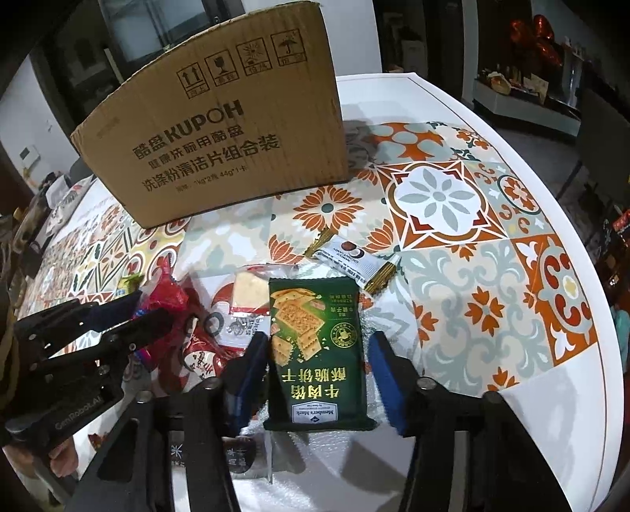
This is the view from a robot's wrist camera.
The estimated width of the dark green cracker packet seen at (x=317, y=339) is 47 mm.
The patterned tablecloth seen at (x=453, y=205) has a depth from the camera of 165 mm.
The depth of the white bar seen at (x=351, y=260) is 144 mm.
